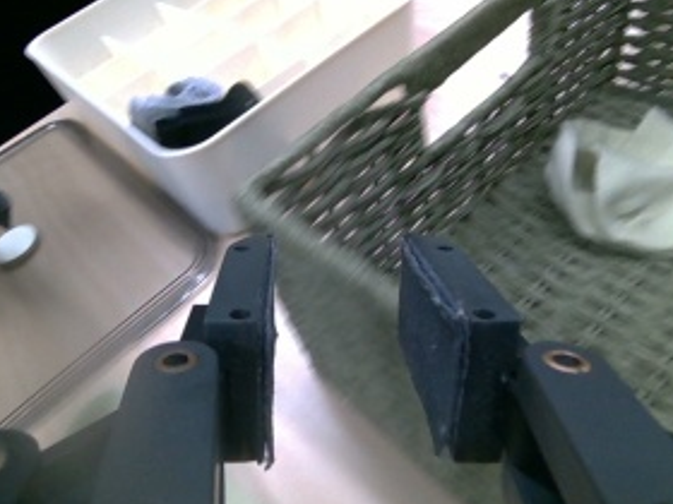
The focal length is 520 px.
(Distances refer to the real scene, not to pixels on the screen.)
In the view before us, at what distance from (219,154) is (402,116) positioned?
0.11m

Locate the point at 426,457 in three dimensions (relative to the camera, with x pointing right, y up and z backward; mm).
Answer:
(33, -76, -197)

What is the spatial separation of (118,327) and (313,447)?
0.461 feet

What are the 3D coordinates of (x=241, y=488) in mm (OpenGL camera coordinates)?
(-42, -103, -224)

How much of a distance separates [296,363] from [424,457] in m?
0.08

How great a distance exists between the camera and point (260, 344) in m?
0.07

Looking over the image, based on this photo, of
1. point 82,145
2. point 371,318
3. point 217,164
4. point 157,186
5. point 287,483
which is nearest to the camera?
point 371,318

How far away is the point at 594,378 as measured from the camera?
67 millimetres

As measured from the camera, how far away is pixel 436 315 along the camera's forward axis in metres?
0.08

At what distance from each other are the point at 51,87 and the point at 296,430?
1.28 m

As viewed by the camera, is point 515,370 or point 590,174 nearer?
point 515,370

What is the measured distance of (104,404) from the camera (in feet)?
0.87

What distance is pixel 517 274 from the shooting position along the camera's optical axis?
258 millimetres

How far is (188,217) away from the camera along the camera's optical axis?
13.52 inches

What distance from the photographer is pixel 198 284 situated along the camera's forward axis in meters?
0.30

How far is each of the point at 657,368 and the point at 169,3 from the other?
489mm

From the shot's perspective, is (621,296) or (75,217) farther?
(75,217)

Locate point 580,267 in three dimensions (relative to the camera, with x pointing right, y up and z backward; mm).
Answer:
(113, -7, -254)

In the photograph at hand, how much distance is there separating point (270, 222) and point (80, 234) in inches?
10.31

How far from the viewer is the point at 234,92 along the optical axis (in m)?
0.29

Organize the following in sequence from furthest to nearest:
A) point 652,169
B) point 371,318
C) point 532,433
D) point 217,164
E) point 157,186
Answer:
1. point 157,186
2. point 217,164
3. point 652,169
4. point 371,318
5. point 532,433

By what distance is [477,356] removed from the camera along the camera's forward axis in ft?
0.24

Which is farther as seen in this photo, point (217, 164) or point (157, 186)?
point (157, 186)
